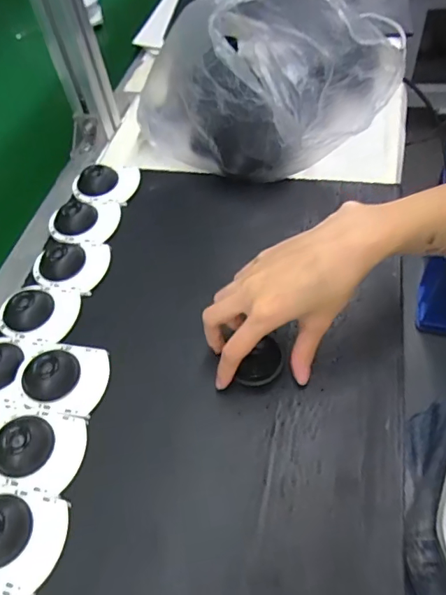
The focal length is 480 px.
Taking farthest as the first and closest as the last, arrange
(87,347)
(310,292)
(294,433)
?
(87,347) → (294,433) → (310,292)

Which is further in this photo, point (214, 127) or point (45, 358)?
point (214, 127)

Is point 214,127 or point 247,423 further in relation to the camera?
point 214,127

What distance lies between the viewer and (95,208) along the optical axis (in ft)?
1.716

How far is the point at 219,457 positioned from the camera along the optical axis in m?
0.363

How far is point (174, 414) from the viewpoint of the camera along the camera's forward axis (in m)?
0.390

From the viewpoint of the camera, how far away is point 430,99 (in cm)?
147.0

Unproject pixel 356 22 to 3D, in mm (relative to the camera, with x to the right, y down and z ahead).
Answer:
(124, -254, 444)

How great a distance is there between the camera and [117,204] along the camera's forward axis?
1.726ft

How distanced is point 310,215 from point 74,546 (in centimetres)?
36.2

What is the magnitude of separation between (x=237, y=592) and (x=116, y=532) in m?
0.092

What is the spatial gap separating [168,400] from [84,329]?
0.105 metres

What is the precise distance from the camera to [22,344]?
434 mm

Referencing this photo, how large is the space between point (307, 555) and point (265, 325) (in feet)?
0.528

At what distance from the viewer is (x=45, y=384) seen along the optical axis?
390 mm

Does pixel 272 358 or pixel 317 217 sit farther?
pixel 317 217

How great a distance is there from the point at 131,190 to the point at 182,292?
0.152 meters

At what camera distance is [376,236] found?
0.328 meters

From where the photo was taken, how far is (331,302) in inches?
13.37

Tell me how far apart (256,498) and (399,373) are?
154mm

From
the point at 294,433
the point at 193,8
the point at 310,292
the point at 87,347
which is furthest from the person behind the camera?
the point at 193,8

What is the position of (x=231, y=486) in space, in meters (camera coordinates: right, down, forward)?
(0.006, 0.138, 0.353)

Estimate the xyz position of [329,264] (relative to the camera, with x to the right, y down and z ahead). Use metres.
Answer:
(0.073, -0.022, 0.328)
